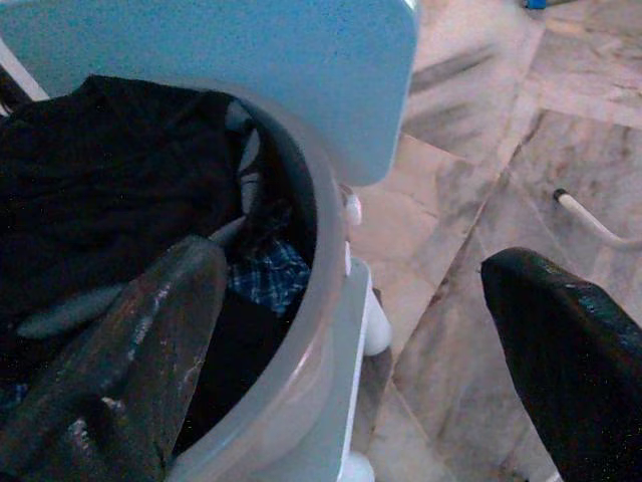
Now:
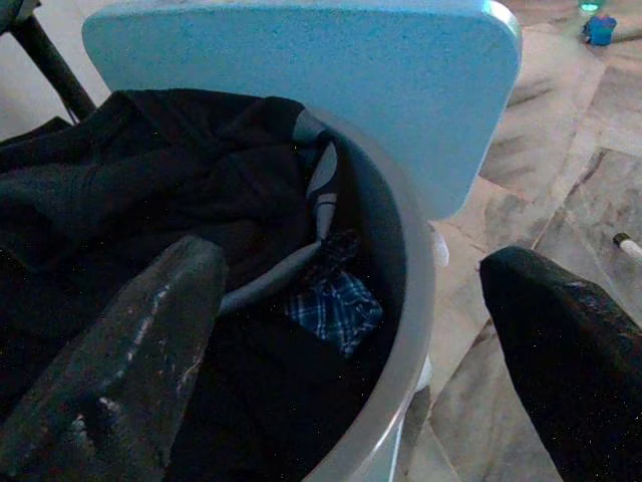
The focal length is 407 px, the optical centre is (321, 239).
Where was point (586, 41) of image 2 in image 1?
[524, 5]
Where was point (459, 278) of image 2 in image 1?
[414, 244]
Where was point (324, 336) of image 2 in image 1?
[258, 300]
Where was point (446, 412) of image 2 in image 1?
[408, 369]
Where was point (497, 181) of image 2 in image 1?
[445, 147]
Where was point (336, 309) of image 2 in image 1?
[270, 274]
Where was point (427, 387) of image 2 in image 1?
[389, 348]
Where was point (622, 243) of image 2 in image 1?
[560, 198]
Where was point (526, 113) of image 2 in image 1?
[470, 80]
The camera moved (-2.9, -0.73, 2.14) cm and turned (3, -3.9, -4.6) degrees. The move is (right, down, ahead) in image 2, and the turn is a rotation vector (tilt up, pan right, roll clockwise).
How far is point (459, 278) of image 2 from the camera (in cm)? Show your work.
Match in image 1: (414, 244)
Lens distortion: small
Corrected for the turn = (414, 244) rotated by (-3, 3.9, 4.6) degrees = (442, 274)
Parallax in x = 442 - 459 = -17 px
Pixels from centre = 442 - 321 = 121 px
Depth = (focal length · move right - pixels from centre · move ahead) / parallax = (407 · (-2.9) - 121 · 2.14) / (-17) = (-1180.3 - 258.94) / (-17) = -1439.24 / (-17) = 84.7 cm
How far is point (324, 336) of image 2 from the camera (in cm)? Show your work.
Match in image 1: (258, 300)
Lens distortion: small
Corrected for the turn = (258, 300) rotated by (-3, 3.9, 4.6) degrees = (280, 317)
Parallax in x = 280 - 324 = -44 px
Pixels from centre = 280 - 321 = -41 px
Depth = (focal length · move right - pixels from centre · move ahead) / parallax = (407 · (-2.9) - (-41) · 2.14) / (-44) = (-1180.3 - (-87.74)) / (-44) = -1092.56 / (-44) = 24.8 cm
